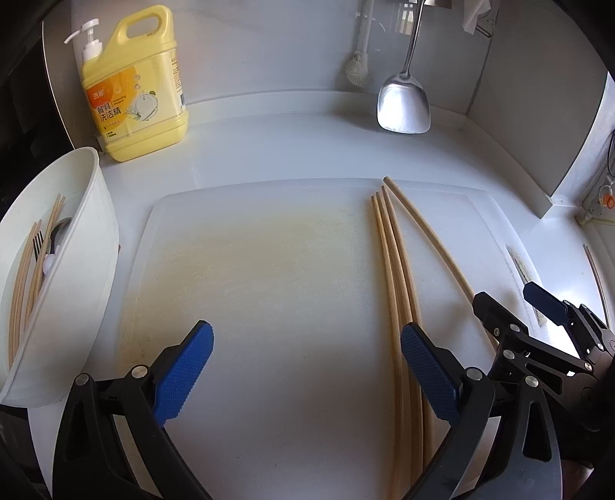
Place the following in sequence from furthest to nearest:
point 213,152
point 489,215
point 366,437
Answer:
point 213,152, point 489,215, point 366,437

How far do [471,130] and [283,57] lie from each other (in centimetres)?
39.6

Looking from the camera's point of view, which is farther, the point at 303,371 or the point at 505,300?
the point at 505,300

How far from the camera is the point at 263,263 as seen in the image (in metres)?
0.157

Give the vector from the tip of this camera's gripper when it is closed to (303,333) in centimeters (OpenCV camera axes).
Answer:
(-0.2, 1.0, 0.2)

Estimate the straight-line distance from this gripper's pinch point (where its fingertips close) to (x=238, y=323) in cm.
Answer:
4.1

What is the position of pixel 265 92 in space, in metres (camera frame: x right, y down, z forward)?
(-0.064, -0.254, 0.297)

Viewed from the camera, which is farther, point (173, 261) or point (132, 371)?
point (173, 261)

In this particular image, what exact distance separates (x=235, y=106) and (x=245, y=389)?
1.217 ft

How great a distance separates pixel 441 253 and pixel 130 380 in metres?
0.209

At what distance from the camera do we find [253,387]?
0.371 feet

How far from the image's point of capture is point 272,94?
30.0 centimetres

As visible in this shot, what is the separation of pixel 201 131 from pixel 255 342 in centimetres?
31.4

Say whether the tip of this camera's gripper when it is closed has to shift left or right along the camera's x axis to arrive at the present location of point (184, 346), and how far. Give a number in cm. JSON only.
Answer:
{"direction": "left", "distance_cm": 4.8}

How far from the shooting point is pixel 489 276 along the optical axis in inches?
6.37

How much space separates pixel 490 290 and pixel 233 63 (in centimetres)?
42.3

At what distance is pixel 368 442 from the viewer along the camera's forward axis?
97mm

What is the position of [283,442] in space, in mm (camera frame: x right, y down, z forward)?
(-13, 98, 97)

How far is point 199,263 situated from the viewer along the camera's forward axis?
0.508 feet

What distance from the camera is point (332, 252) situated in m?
0.165

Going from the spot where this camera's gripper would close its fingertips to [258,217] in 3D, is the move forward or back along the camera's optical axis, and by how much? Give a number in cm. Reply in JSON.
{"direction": "forward", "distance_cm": 5.0}

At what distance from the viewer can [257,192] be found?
0.647 ft

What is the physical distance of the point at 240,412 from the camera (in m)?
0.105

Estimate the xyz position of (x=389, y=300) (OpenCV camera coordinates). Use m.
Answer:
(0.054, 0.028, 0.146)

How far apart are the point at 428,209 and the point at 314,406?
190 millimetres

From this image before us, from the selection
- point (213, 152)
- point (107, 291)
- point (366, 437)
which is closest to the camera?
point (366, 437)
